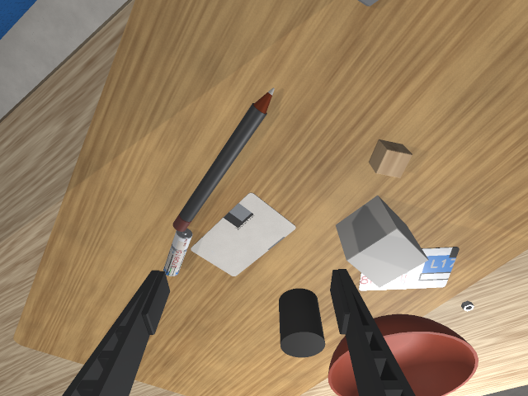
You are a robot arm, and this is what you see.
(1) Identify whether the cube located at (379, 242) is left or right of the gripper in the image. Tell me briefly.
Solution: Right, I think.
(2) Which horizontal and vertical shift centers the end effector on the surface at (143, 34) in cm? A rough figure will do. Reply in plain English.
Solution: 7 cm to the left and 9 cm up in the gripper frame.
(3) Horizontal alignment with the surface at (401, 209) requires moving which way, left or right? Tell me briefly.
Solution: Going by the photo, right.
